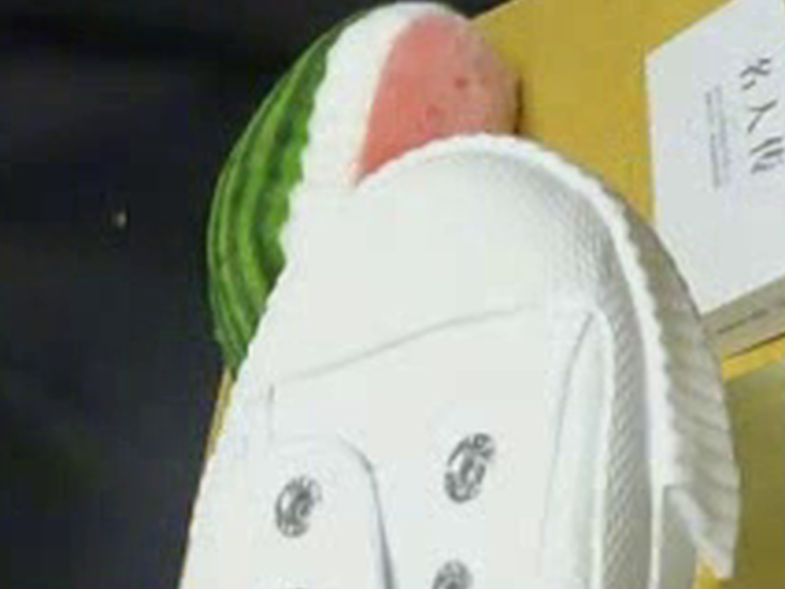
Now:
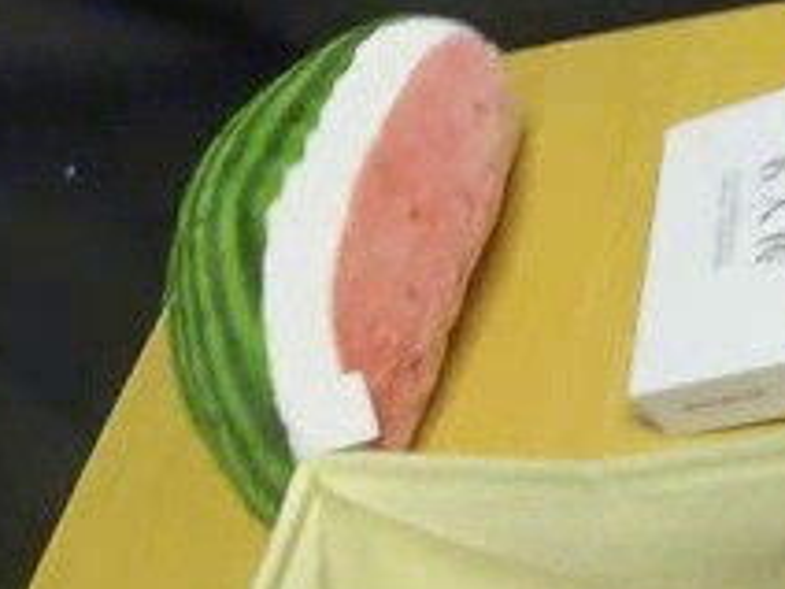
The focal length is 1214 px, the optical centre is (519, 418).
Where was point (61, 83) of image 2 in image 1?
[77, 143]
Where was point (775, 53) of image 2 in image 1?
out of view
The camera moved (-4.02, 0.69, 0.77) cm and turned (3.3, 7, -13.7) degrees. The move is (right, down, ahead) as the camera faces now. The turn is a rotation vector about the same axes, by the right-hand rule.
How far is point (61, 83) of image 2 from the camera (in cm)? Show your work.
Same point in image 1: (77, 143)
Lens distortion: too large to triangulate
Depth by eye: about 89.5 cm
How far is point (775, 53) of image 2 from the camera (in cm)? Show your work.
Same point in image 1: out of view, so can't triangulate
Depth by eye: about 65.7 cm
